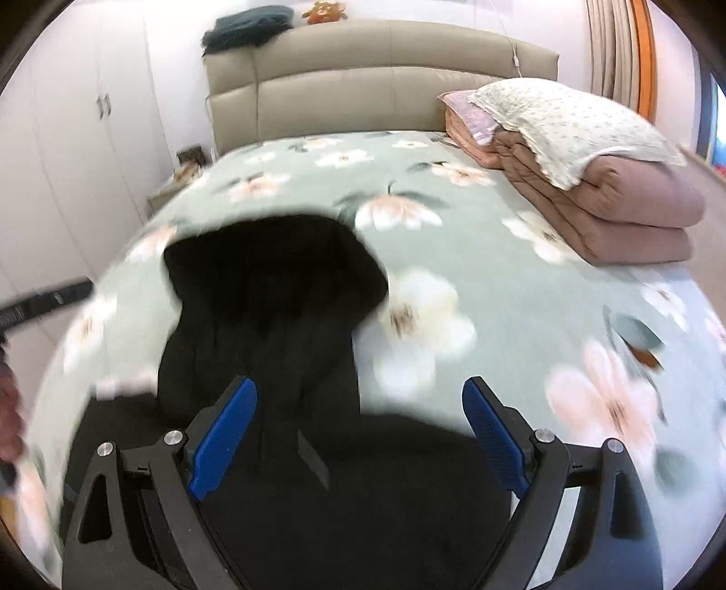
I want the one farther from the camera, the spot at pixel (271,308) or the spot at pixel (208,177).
The spot at pixel (208,177)
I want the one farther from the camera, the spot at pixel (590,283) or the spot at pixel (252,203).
The spot at pixel (252,203)
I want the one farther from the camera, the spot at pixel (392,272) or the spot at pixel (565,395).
The spot at pixel (392,272)
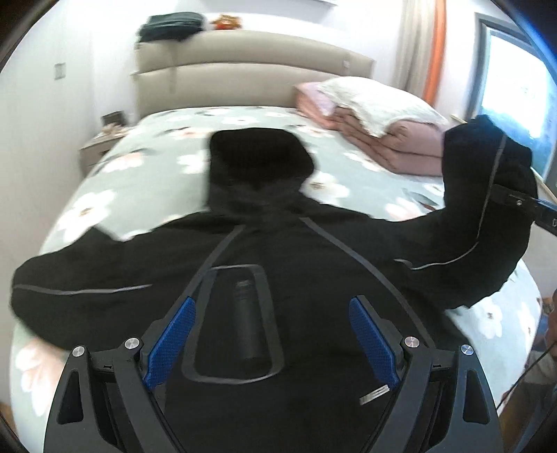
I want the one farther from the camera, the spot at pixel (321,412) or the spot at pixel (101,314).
The spot at pixel (101,314)
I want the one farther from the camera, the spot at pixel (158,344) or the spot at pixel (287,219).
The spot at pixel (287,219)
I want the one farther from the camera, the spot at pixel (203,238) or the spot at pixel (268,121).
The spot at pixel (268,121)
